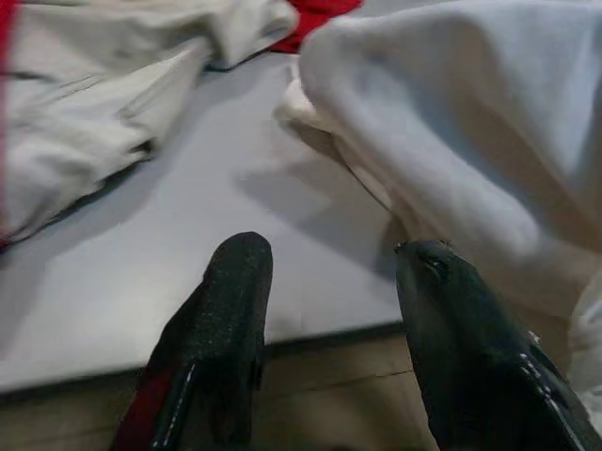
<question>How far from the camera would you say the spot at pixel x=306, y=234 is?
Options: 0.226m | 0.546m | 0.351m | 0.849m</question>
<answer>0.226m</answer>
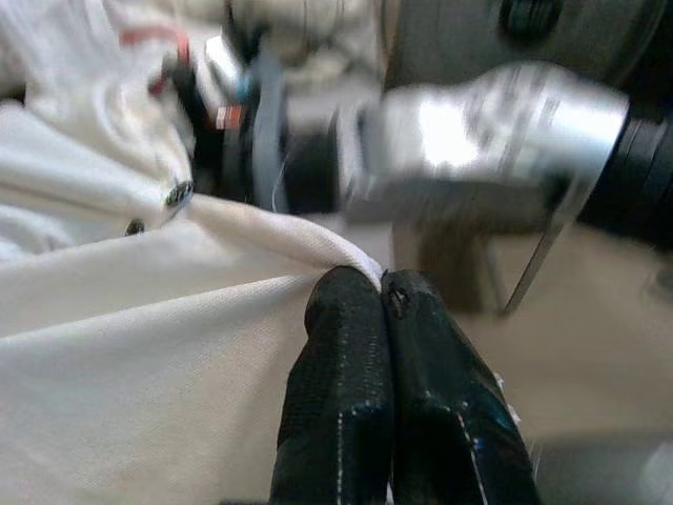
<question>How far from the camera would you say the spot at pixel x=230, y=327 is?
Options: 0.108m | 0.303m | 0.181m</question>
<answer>0.108m</answer>
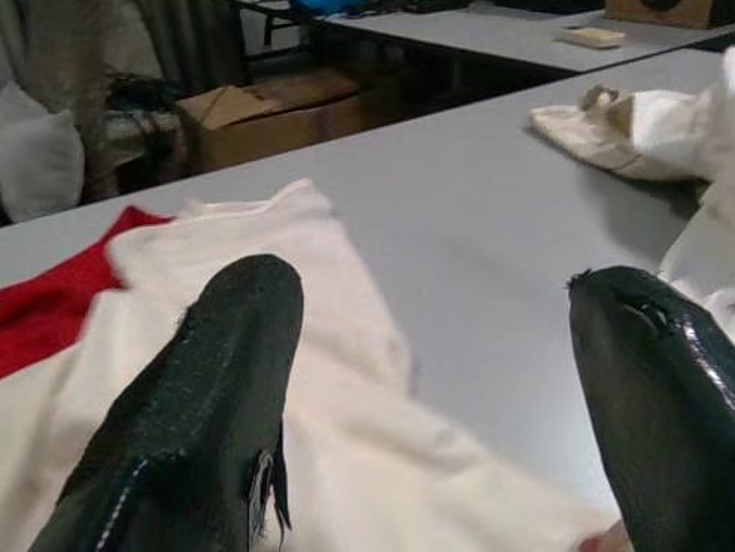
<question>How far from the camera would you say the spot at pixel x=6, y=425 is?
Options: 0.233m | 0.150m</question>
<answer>0.233m</answer>
